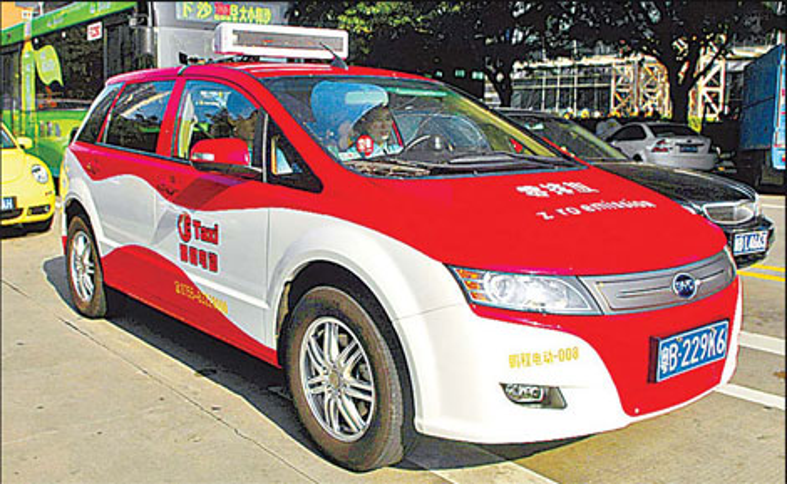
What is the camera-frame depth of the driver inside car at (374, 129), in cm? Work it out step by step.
Opposite edges: (340, 139), (401, 139)
Physical size parallel to the image plane ≈ 29.6 cm
Size in the image = 401 − 340 = 61 px
Focal length ≈ 840 px
Distance from the camera = focal length × physical size ÷ size in the image = 840 × 29.6 ÷ 61 = 407.6 cm
